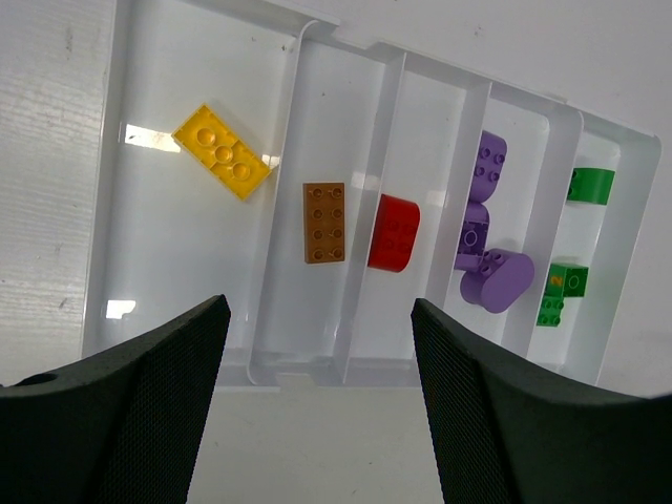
**Question:** A guess about which side of the red lego at x=397, y=219 the green brick at x=591, y=183 is on turned out correct. Which side was guessed, right or left?
**Answer:** right

**Question:** If someone pokes the left side of the yellow brick at x=204, y=135 from the camera's perspective, does it slide farther or closer with respect to the red lego at x=397, y=219?
**Answer:** closer

**Question:** If the green brick at x=591, y=183 and the yellow brick at x=204, y=135 swapped places, which one would move leftward in the picture, the green brick at x=591, y=183 or the yellow brick at x=204, y=135?
**Answer:** the green brick

